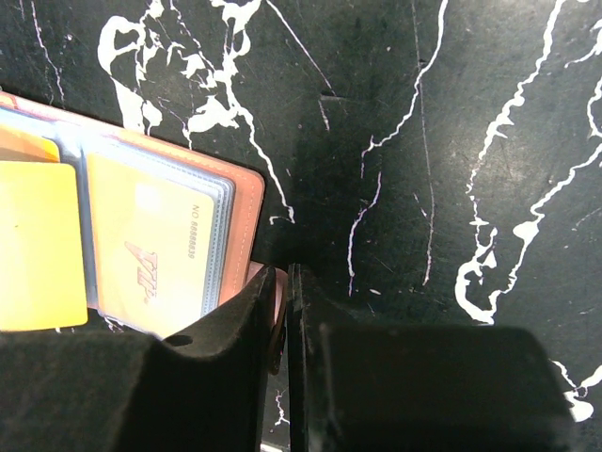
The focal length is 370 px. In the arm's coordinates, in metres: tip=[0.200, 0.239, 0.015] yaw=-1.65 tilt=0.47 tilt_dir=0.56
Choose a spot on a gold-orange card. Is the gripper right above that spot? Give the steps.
Gold-orange card: pixel (145, 214)
Going straight down, the gripper lands at: (284, 266)
Gap right in the picture ≈ -0.054 m
Gap up in the picture ≈ 0.021 m
Picture right, in the arm's axes = (cos(yaw), sin(yaw)) = (cos(-1.65), sin(-1.65)) = (-0.079, -0.997)
Picture up, in the arm's axes = (-sin(yaw), cos(yaw)) = (0.997, -0.079)
Move = gap right × picture right + gap up × picture up = -0.054 × (-0.079, -0.997) + 0.021 × (0.997, -0.079) = (0.025, 0.052) m
Goal = tip + move = (0.200, 0.239) + (0.025, 0.052) = (0.225, 0.291) m
Length of the move = √(0.025² + 0.052²) = 0.058 m
Lined up (within 0.02 m)? 0.058 ≥ 0.02, so no
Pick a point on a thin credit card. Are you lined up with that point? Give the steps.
Thin credit card: pixel (42, 286)
Going straight down, the gripper lands at: (284, 266)
Gap right in the picture ≈ -0.103 m
Gap up in the picture ≈ -0.014 m
Picture right, in the arm's axes = (cos(yaw), sin(yaw)) = (cos(-1.65), sin(-1.65)) = (-0.079, -0.997)
Picture up, in the arm's axes = (-sin(yaw), cos(yaw)) = (0.997, -0.079)
Move = gap right × picture right + gap up × picture up = -0.103 × (-0.079, -0.997) + (-0.014) × (0.997, -0.079) = (-0.006, 0.104) m
Goal = tip + move = (0.200, 0.239) + (-0.006, 0.104) = (0.194, 0.343) m
Length of the move = √((-0.006)² + 0.104²) = 0.104 m
Lined up (within 0.02 m)? 0.104 ≥ 0.02, so no
